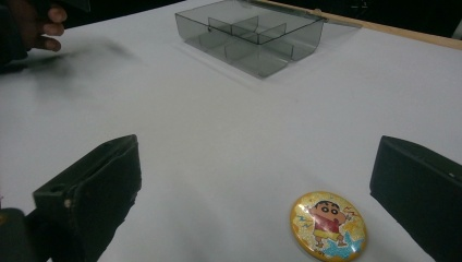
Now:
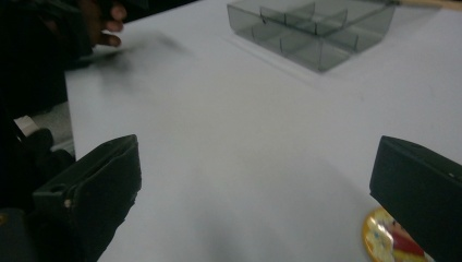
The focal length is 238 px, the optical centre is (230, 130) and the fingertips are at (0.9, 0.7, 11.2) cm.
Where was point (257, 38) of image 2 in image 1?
[204, 46]
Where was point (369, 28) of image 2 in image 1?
[303, 40]
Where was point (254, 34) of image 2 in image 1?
[201, 42]
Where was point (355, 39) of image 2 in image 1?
[291, 49]
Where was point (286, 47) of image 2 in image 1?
[230, 55]
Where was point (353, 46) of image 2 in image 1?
[290, 55]
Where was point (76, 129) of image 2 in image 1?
[4, 135]
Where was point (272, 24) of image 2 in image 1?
[218, 33]
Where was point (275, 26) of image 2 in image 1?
[220, 35]
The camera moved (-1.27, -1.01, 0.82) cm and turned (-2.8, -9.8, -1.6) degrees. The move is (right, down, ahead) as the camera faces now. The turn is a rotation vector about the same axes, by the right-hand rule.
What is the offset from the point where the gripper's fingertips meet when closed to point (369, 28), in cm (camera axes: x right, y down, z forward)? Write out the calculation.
Match in image 1: (303, 40)
Lens distortion: small, but there's too little parallax to triangulate reliably
Estimated depth: about 26.7 cm
Right of the camera: about 15.8 cm
Down from the camera: about -11.5 cm
Offset = (right, down, depth) - fingertips = (15.8, -11.5, 26.7) - (0.9, 0.7, 11.2) = (14.9, -12.2, 15.5) cm
Between the fingers? no
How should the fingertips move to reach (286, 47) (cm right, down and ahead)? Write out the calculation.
Match in image 1: (230, 55)
Lens distortion: small
Without the rotation = (230, 55) rotated by (2.8, 9.8, 1.6) degrees = (274, 41)
Disparity in x = 274 - 286 = -12 px
Pixels from centre = 274 - 230 = 44 px
Depth = (focal length * move right - pixels from centre * move ahead) / disparity = (238 * (-1.27) - 44 * 0.82) / (-12) = (-302.26 - 36.08) / (-12) = -338.34 / (-12) = 28.2 cm
Right of the camera = (x - centre x) * depth / focal length = (286 - 230) * 28.2 / 238 = 6.6 cm
Down from the camera = (y - centre y) * depth / focal length = (47 - 130) * 28.2 / 238 = -9.8 cm
Offset = (right, down, depth) - fingertips = (6.6, -9.8, 28.2) - (0.9, 0.7, 11.2) = (5.7, -10.5, 17.0) cm
Between the fingers? no
